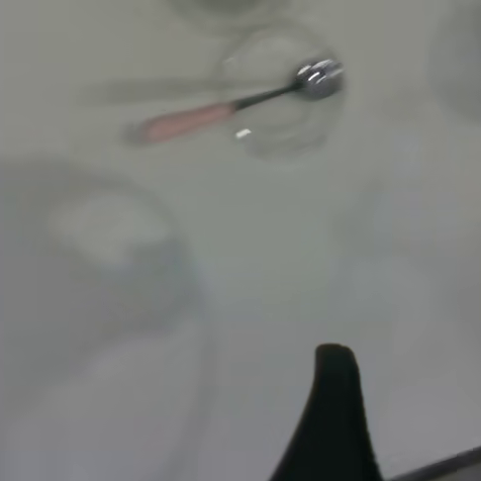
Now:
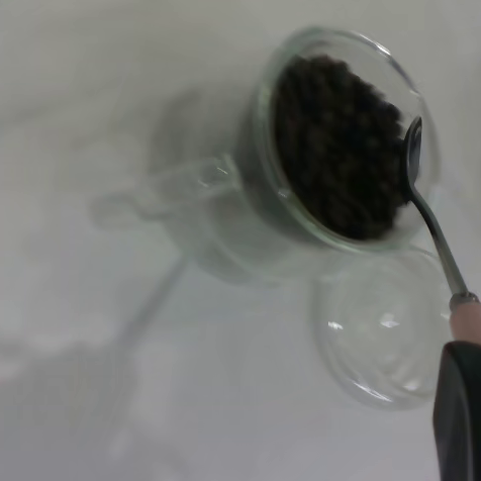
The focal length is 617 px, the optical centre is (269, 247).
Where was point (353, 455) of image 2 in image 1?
[234, 186]
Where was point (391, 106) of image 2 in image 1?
out of view
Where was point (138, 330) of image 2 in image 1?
[98, 25]
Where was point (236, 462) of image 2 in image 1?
[141, 144]
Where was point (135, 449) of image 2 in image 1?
[71, 99]
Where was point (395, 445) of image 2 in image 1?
[273, 197]
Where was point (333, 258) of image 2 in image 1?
[272, 40]
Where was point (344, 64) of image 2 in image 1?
out of view
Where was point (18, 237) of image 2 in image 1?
out of view
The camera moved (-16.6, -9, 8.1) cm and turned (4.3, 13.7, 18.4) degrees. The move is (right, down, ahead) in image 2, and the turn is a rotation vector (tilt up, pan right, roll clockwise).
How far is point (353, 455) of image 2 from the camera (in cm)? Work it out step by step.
Match in image 1: (234, 186)
Lens distortion: small
With the camera's turn undone = (234, 186) rotated by (-4.3, -13.7, -18.4) degrees = (73, 269)
Disparity in x = 73 - 353 = -280 px
Pixels from centre = 73 - 269 = -196 px
Depth = (focal length · move right - pixels from centre · move ahead) / disparity = (617 · (-16.6) - (-196) · 8.1) / (-280) = (-10242.2 - (-1587.6)) / (-280) = -8654.6 / (-280) = 30.9 cm
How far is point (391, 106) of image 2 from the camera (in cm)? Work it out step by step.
Match in image 1: out of view, so can't triangulate
Depth ≈ 25.3 cm
